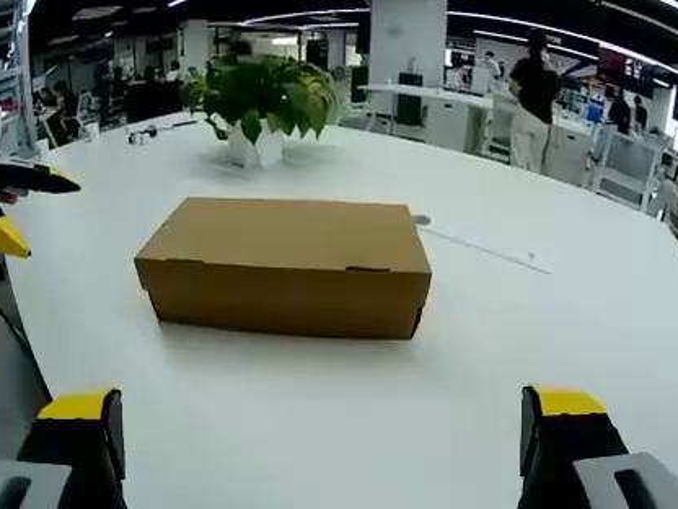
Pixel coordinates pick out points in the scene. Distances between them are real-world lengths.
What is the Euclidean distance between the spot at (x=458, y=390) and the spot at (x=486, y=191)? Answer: 57.8 cm.
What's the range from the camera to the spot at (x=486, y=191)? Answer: 75.2 cm.
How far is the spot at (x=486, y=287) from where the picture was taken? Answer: 44.1 cm.
